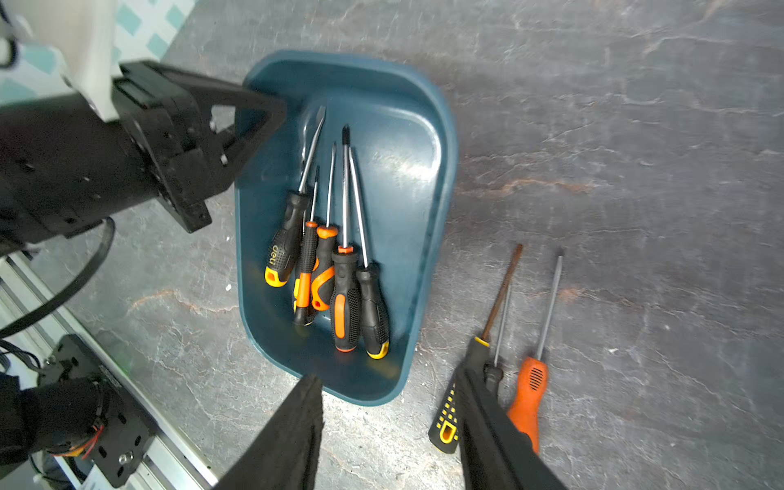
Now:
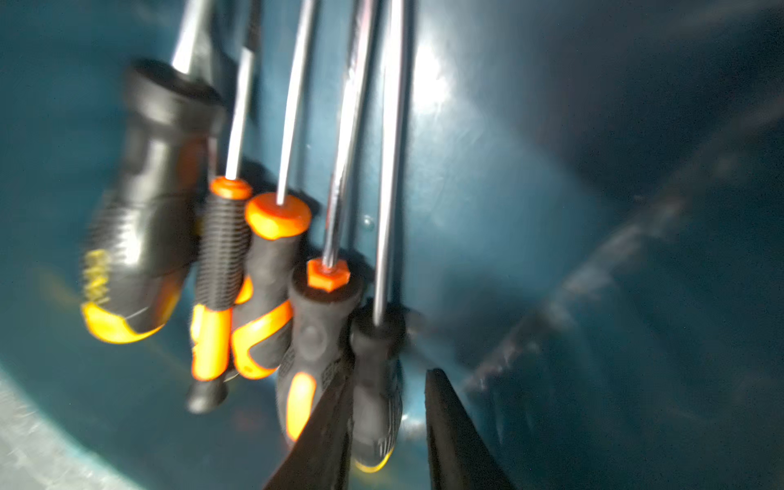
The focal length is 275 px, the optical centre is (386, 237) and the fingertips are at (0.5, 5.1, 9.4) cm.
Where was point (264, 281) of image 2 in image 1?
[323, 256]
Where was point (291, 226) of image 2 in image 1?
[331, 232]
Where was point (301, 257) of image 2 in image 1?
[335, 249]
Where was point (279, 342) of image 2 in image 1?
[329, 286]
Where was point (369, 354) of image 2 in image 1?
[365, 280]
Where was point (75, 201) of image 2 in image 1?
[267, 235]
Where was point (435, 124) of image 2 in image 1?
[371, 193]
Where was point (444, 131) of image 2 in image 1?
[375, 192]
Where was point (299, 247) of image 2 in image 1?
[334, 242]
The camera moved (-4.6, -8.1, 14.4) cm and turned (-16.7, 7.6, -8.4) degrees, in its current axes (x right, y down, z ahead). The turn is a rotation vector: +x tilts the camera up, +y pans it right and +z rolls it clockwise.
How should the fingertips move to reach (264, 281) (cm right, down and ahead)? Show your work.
Same point in image 1: (323, 256)
Lens distortion: small
Without the rotation = (323, 256) rotated by (16.7, -7.6, 8.4) degrees = (284, 161)
Disparity in y = 161 - 281 = -120 px
Pixels from centre = 161 - 237 = -76 px
Depth = (focal length * move down - pixels from centre * move ahead) / disparity = (275 * (-8.1) - (-76) * 14.4) / (-120) = (-2227.5 - (-1094.4)) / (-120) = -1133.1 / (-120) = 9.4 cm
Right of the camera = (x - centre x) * depth / focal length = (264 - 386) * 9.4 / 275 = -4.2 cm
Down from the camera = (y - centre y) * depth / focal length = (281 - 237) * 9.4 / 275 = 1.5 cm
From the fingertips = (right, down, depth) - fingertips = (-4.2, 1.5, 9.4) - (0.5, 5.1, 9.4) = (-4.7, -3.6, 0.0) cm
Would closing now pinch that exact spot? no
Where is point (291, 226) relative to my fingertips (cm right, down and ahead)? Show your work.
Same point in image 1: (331, 232)
Lens distortion: small
Without the rotation = (331, 232) rotated by (16.7, -7.6, 8.4) degrees = (295, 136)
Disparity in y = 136 - 226 = -90 px
Pixels from centre = 136 - 237 = -101 px
Depth = (focal length * move down - pixels from centre * move ahead) / disparity = (275 * (-8.1) - (-101) * 14.4) / (-90) = (-2227.5 - (-1454.4)) / (-90) = -773.1 / (-90) = 8.6 cm
Right of the camera = (x - centre x) * depth / focal length = (291 - 386) * 8.6 / 275 = -3.0 cm
Down from the camera = (y - centre y) * depth / focal length = (226 - 237) * 8.6 / 275 = -0.3 cm
From the fingertips = (right, down, depth) - fingertips = (-3.0, -0.3, 8.6) - (0.5, 5.1, 9.4) = (-3.5, -5.4, -0.8) cm
Would closing now pinch that exact spot? no
